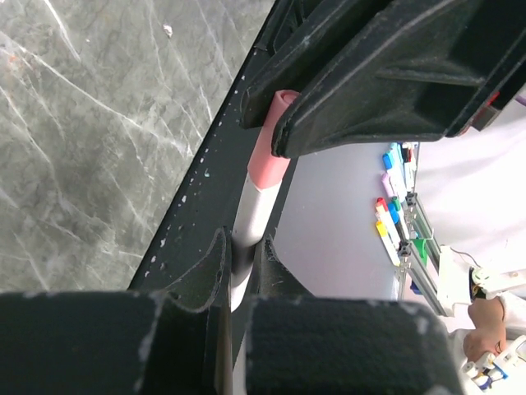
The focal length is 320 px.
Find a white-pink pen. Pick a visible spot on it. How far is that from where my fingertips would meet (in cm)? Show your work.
Where the fingertips would meet: at (249, 237), depth: about 14.9 cm
White-pink pen: at (267, 169), depth: about 10.3 cm
Forward = object depth - fingertip depth = 10.3 - 14.9 = -4.6 cm
Right of the fingertips: about 0.8 cm
Down from the fingertips: about -2.7 cm
Total distance = sqrt(forward^2 + right^2 + down^2) = sqrt((-4.6)^2 + 0.8^2 + (-2.7)^2) = 5.4 cm
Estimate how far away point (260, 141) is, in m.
0.100
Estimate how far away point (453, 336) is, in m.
0.925
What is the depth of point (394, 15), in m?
0.082
